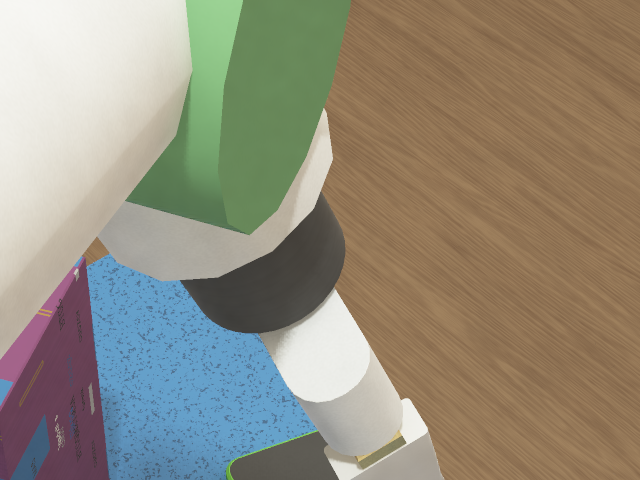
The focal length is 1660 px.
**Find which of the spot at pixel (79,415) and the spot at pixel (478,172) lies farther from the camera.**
The spot at pixel (478,172)

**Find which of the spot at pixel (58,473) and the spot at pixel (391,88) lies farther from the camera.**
The spot at pixel (391,88)

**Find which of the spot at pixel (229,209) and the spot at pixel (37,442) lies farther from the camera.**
The spot at pixel (37,442)

